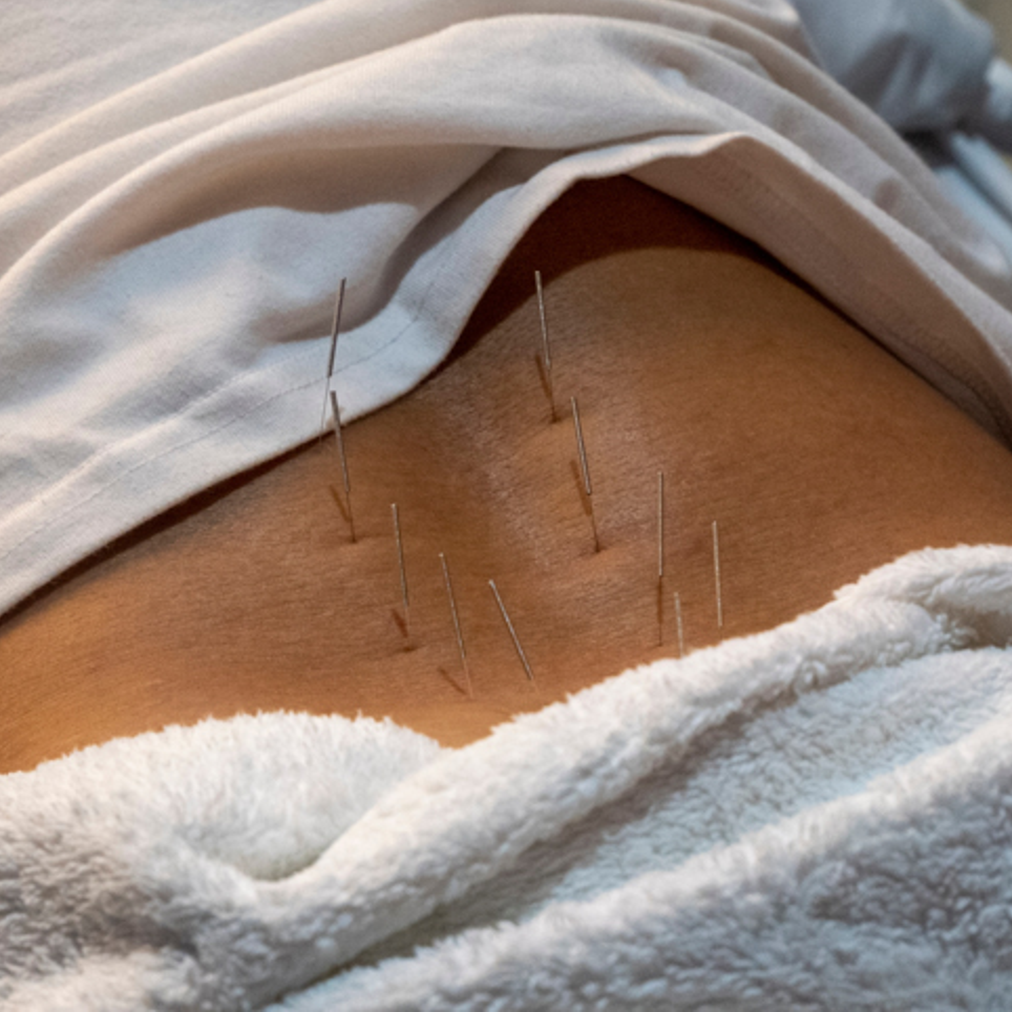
Measure the acupuncture needle located at 660,549 to the needle shaft located at 332,351, straight line.
=> 10.8 centimeters
Guess how far the acupuncture needle located at 660,549 is from the lens.
=> 41.7 centimeters
